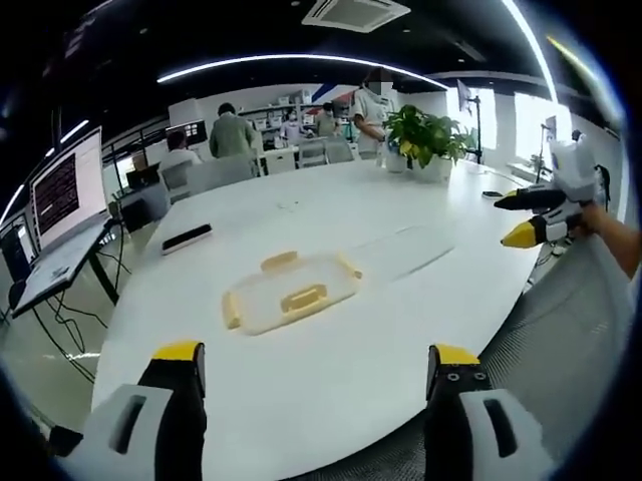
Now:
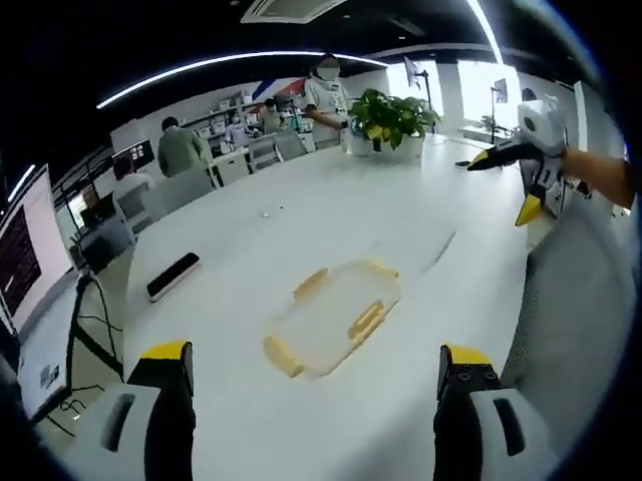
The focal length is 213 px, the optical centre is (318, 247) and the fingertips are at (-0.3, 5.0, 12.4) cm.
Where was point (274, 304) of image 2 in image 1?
[248, 271]
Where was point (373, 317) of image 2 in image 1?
[312, 299]
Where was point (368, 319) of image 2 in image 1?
[305, 299]
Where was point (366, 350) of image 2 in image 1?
[297, 326]
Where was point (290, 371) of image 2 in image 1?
[228, 322]
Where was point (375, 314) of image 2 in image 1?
[314, 297]
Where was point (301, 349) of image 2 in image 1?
[247, 310]
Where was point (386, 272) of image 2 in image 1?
[348, 268]
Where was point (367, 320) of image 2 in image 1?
[304, 299]
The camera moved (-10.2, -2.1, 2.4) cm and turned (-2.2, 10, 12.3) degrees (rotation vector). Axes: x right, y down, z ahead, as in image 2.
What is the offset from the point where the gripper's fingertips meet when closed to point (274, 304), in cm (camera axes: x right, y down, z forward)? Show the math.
In image 1: (248, 271)
Lens distortion: small
With the camera's turn undone = (248, 271) rotated by (2.2, -10, -12.3) degrees = (211, 284)
Shift in x = 211 - 274 = -63 px
Pixels from centre = 211 - 318 = -107 px
Depth = (focal length · move right - pixels from centre · move ahead) / shift = (213 · (-10.2) - (-107) · 2.4) / (-63) = (-2172.6 - (-256.8)) / (-63) = -1915.8 / (-63) = 30.4 cm
Right of the camera ≈ -6.6 cm
Down from the camera ≈ 8.4 cm
Offset = (right, down, depth) - fingertips = (-6.6, 8.4, 30.4) - (-0.3, 5.0, 12.4) = (-6.3, 3.4, 18.0) cm
Would the fingertips close on that exact spot? no
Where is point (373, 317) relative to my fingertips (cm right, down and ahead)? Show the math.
In image 1: (312, 299)
Lens distortion: small
With the camera's turn undone = (312, 299) rotated by (2.2, -10, -12.3) degrees = (285, 295)
Shift in x = 285 - 373 = -88 px
Pixels from centre = 285 - 318 = -33 px
Depth = (focal length · move right - pixels from centre · move ahead) / shift = (213 · (-10.2) - (-33) · 2.4) / (-88) = (-2172.6 - (-79.2)) / (-88) = -2093.4 / (-88) = 23.8 cm
Right of the camera ≈ 6.5 cm
Down from the camera ≈ 8.3 cm
Offset = (right, down, depth) - fingertips = (6.5, 8.3, 23.8) - (-0.3, 5.0, 12.4) = (6.8, 3.3, 11.4) cm
Would the fingertips close on that exact spot? no
